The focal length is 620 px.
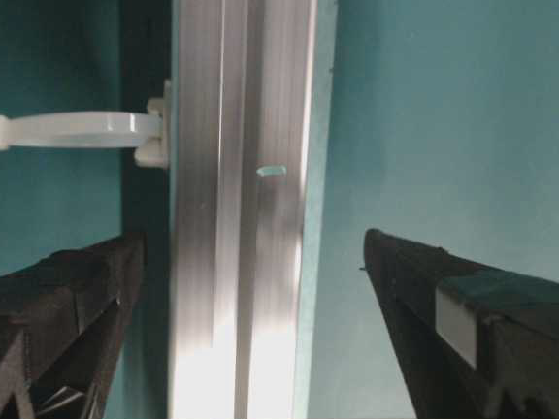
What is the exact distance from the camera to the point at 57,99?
0.582 feet

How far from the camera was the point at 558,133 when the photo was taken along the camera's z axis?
185mm

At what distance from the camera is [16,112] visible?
0.580ft

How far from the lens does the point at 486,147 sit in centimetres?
18.5

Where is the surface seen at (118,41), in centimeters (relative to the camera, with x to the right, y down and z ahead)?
(-4.6, -4.8, 17.5)

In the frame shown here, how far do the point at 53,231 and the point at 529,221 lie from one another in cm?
14.6

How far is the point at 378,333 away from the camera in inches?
7.92

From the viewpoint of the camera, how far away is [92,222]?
0.189m

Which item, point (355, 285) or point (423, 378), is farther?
point (355, 285)

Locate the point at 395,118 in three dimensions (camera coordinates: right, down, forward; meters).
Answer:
(0.034, -0.027, 0.182)

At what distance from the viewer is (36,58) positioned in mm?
175

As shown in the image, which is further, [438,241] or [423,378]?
[438,241]

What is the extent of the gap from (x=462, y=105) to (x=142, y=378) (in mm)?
132

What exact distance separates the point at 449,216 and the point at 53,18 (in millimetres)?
130

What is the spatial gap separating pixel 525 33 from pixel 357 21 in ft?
0.158

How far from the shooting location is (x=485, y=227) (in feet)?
0.627

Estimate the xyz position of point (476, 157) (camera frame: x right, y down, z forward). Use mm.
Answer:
(59, -15, 186)

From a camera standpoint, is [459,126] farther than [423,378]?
Yes

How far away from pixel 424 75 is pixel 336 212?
4.8 cm

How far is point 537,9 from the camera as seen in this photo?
0.577ft
